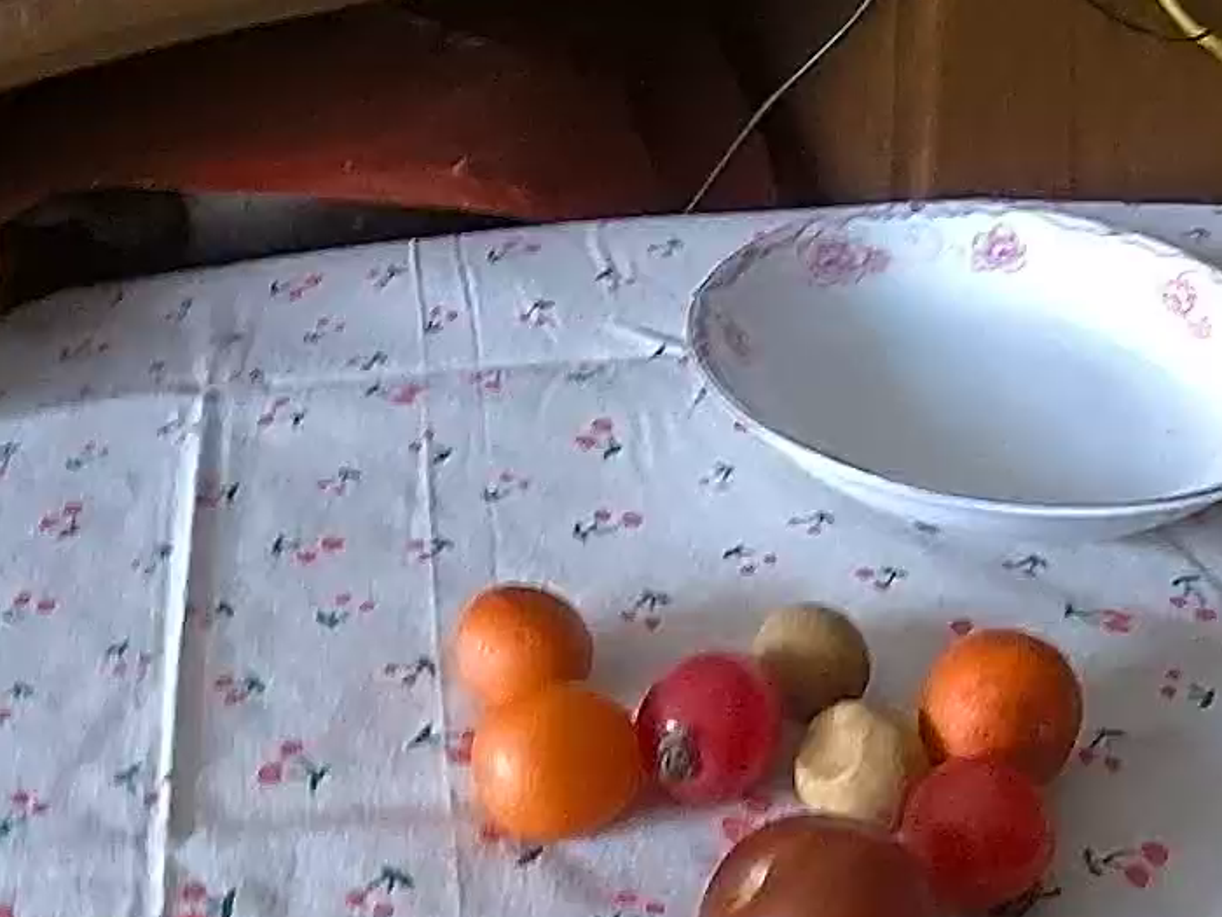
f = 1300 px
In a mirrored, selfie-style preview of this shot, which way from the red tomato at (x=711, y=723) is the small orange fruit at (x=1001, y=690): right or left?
left
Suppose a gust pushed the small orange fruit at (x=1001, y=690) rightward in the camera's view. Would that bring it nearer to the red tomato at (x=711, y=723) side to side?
no
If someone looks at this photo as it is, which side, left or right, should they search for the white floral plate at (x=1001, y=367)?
right
